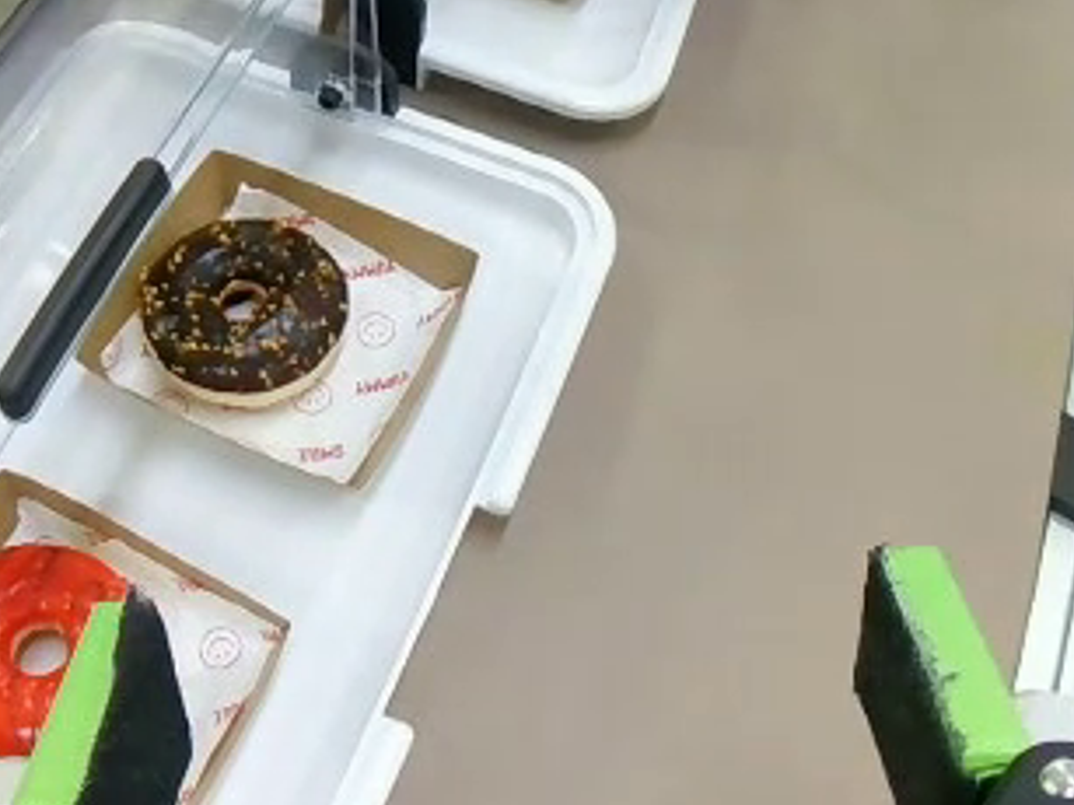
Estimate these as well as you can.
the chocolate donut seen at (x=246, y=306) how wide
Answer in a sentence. My estimate is 0.093 m.
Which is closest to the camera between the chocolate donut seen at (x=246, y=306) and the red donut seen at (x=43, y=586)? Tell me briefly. The red donut, it seems.
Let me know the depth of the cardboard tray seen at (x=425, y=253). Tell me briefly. 0.594 m, roughly.
